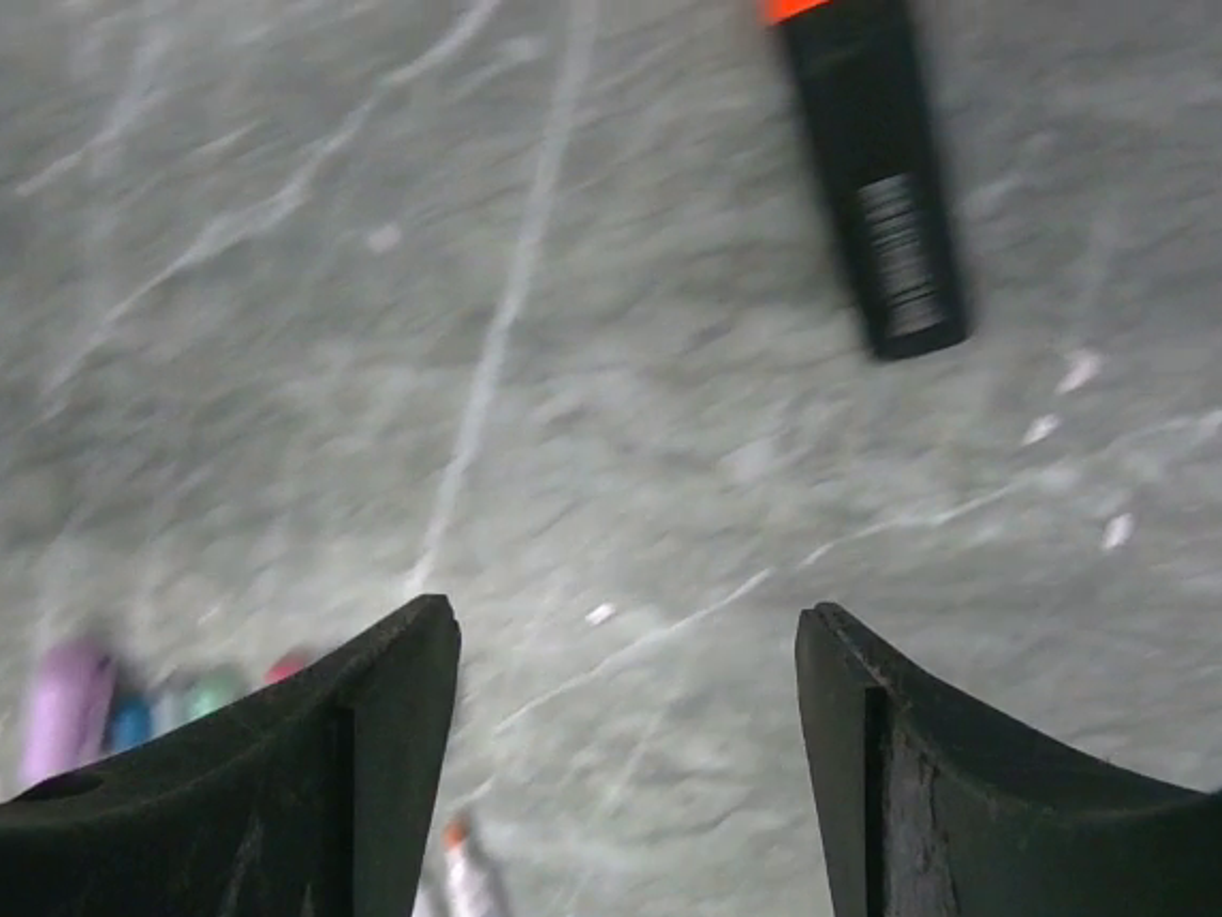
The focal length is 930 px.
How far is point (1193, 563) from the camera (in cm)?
21.9
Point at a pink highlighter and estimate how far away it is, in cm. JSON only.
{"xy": [75, 674], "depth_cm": 26.3}
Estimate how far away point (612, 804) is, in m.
0.267
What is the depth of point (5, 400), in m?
0.253
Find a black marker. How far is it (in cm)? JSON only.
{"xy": [881, 161], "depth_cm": 18.8}
